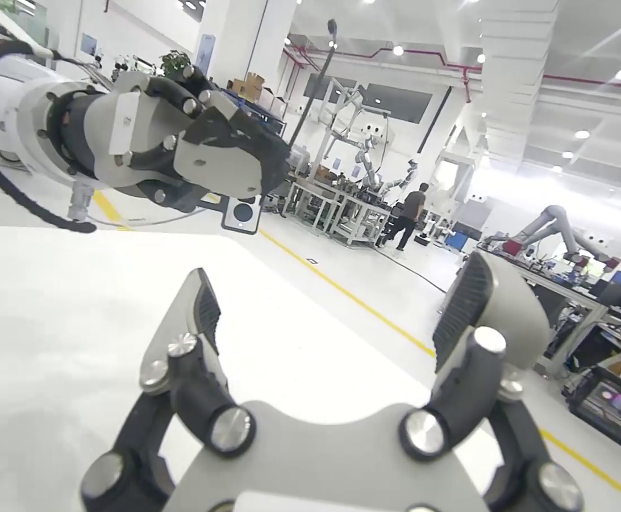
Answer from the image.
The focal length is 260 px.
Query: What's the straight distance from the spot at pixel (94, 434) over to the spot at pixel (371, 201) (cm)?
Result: That's roughly 448.1 cm.
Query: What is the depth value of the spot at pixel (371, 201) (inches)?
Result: Somewhere near 173.5 in.
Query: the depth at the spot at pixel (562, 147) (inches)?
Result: The depth is 213.7 in.
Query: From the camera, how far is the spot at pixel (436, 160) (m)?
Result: It's about 6.348 m away.
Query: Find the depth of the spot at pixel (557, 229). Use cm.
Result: Depth: 275.2 cm.
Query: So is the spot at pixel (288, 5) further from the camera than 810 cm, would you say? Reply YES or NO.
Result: NO
